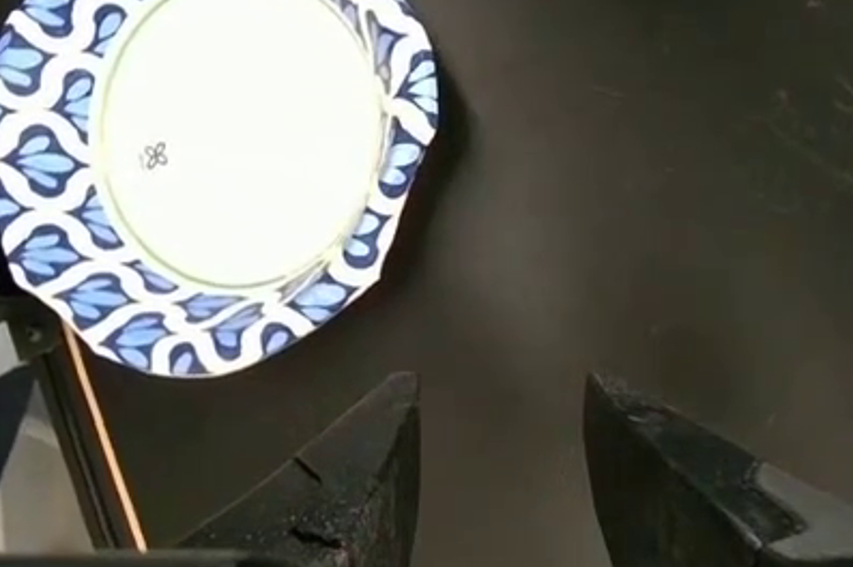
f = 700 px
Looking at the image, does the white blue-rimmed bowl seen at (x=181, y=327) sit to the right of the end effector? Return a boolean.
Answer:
False
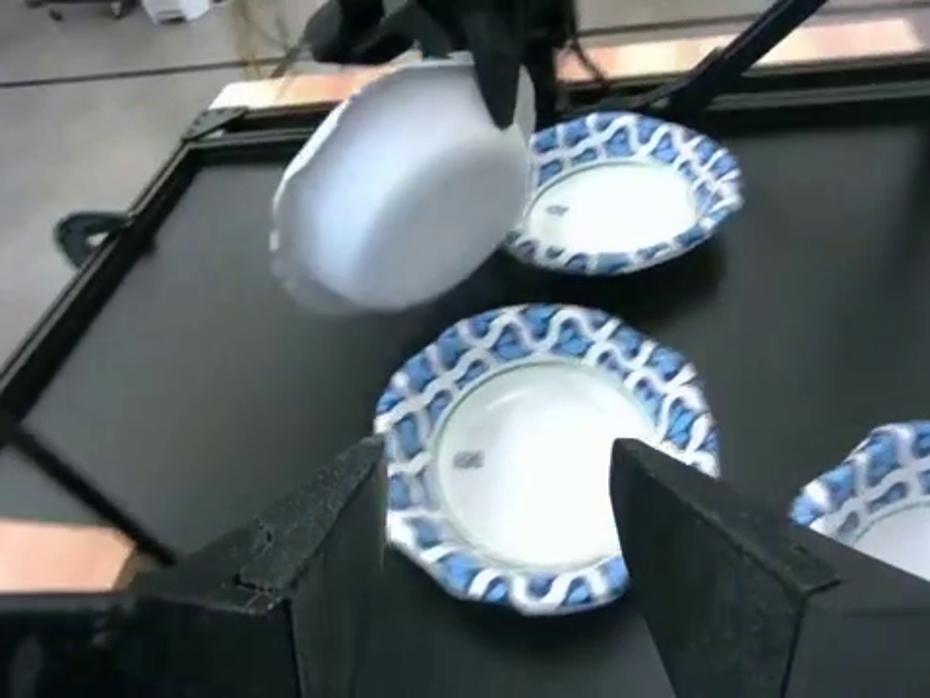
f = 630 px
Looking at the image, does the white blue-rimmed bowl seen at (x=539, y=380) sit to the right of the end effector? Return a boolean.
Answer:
True
